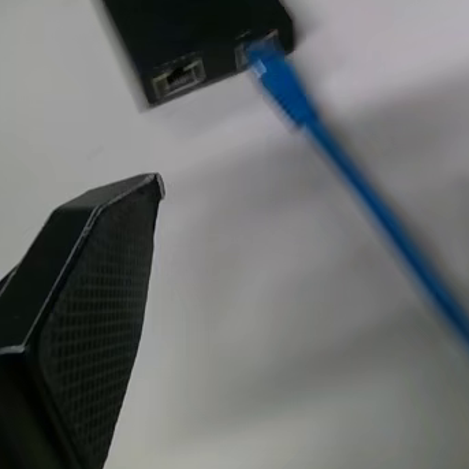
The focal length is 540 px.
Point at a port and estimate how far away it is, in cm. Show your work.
Location: (179, 78)
Endpoints: (155, 90), (202, 66)
Span in the image = sqrt((202 - 155)^2 + (90 - 66)^2) = 53 px
Actual span ≈ 1.6 cm
Depth = focal length * actual span / span in the image = 540 * 1.6 / 53 = 16.3 cm
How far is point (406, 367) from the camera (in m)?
0.129
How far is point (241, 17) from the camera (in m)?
0.162
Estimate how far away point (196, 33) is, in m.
0.159
